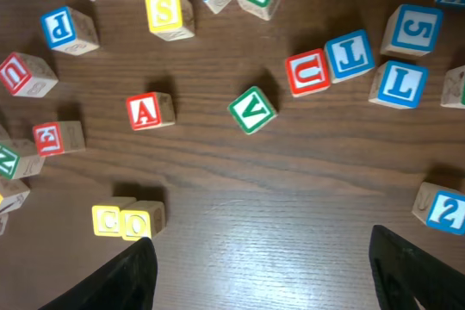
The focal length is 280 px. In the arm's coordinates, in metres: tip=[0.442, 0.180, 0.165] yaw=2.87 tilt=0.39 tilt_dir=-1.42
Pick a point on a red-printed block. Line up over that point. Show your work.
Red-printed block: pixel (306, 65)
Spot straight below the gripper: (285, 177)
Error right in the image ≈ 0.016 m
Error up in the image ≈ 0.095 m
Image right, in the arm's axes = (cos(yaw), sin(yaw)) = (cos(2.87), sin(2.87)) = (-0.963, 0.268)
Image up, in the arm's axes = (-sin(yaw), cos(yaw)) = (-0.268, -0.963)
Move = error right × image right + error up × image up = 0.016 × (-0.963, 0.268) + 0.095 × (-0.268, -0.963) = (-0.041, -0.087) m
Goal = tip + move = (0.442, 0.180) + (-0.041, -0.087) = (0.401, 0.093) m
Distance to move = √((-0.041)² + (-0.087)²) = 0.096 m
Lined up before moving (within 0.02 m)? 0.096 ≥ 0.02, so no
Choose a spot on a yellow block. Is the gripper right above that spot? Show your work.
Yellow block: pixel (164, 14)
Spot straight below the gripper: (285, 177)
Error right in the image ≈ -0.100 m
Error up in the image ≈ 0.139 m
Image right, in the arm's axes = (cos(yaw), sin(yaw)) = (cos(2.87), sin(2.87)) = (-0.963, 0.268)
Image up, in the arm's axes = (-sin(yaw), cos(yaw)) = (-0.268, -0.963)
Move = error right × image right + error up × image up = -0.100 × (-0.963, 0.268) + 0.139 × (-0.268, -0.963) = (0.059, -0.161) m
Goal = tip + move = (0.442, 0.180) + (0.059, -0.161) = (0.501, 0.019) m
Distance to move = √(0.059² + (-0.161)²) = 0.171 m
Lined up (within 0.02 m)? 0.171 ≥ 0.02, so no
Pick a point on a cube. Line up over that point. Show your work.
Cube: pixel (69, 26)
Spot straight below the gripper: (285, 177)
Error right in the image ≈ -0.191 m
Error up in the image ≈ 0.136 m
Image right, in the arm's axes = (cos(yaw), sin(yaw)) = (cos(2.87), sin(2.87)) = (-0.963, 0.268)
Image up, in the arm's axes = (-sin(yaw), cos(yaw)) = (-0.268, -0.963)
Move = error right × image right + error up × image up = -0.191 × (-0.963, 0.268) + 0.136 × (-0.268, -0.963) = (0.147, -0.182) m
Goal = tip + move = (0.442, 0.180) + (0.147, -0.182) = (0.589, -0.002) m
Distance to move = √(0.147² + (-0.182)²) = 0.234 m
Lined up before moving (within 0.02 m)? 0.234 ≥ 0.02, so no
